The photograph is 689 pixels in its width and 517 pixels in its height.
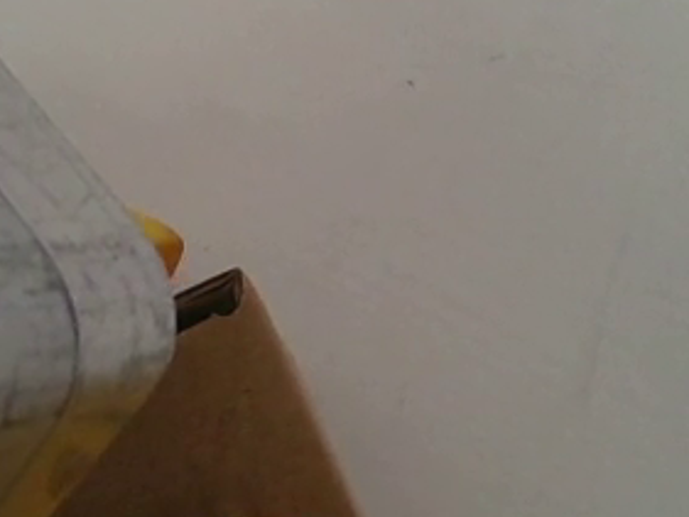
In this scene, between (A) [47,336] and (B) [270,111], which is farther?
(B) [270,111]

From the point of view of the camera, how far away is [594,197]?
8.03 inches

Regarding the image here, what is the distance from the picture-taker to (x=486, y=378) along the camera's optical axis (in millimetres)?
196

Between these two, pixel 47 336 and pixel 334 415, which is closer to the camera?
pixel 47 336

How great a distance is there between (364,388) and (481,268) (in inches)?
1.35

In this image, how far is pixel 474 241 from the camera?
7.94 inches

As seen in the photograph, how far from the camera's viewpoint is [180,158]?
8.02 inches

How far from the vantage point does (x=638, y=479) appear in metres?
0.193

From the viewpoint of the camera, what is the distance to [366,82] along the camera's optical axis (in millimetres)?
208

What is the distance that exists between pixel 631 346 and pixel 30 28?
0.145 meters

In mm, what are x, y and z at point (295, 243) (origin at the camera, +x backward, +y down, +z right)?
(-201, -3, -11)

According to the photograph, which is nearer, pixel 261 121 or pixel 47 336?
pixel 47 336

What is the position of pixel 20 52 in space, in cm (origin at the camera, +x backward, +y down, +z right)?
(-20.8, -4.6, -7.3)

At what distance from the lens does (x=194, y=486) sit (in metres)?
0.133

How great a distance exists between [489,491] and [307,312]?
4.9 centimetres

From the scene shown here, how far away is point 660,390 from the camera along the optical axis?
0.197 m

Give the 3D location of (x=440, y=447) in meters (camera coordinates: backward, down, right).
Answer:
(-0.193, 0.037, 0.018)

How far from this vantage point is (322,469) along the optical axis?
0.143 meters

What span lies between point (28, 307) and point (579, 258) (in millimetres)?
157

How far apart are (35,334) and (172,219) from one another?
0.468ft
